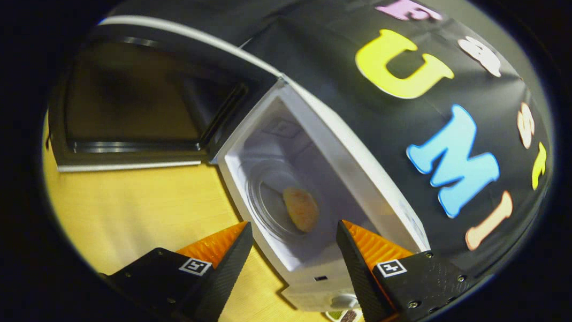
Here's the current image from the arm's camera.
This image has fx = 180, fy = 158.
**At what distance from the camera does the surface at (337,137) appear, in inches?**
7.4 in from the camera.

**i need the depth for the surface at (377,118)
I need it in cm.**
I'd estimate 49.8 cm.

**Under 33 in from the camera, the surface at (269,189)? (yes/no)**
yes

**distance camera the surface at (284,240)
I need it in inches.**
About 11.1 in from the camera.

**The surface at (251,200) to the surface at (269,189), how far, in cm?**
Approximately 6.1 cm.

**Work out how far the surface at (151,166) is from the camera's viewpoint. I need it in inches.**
Depth: 8.6 in.

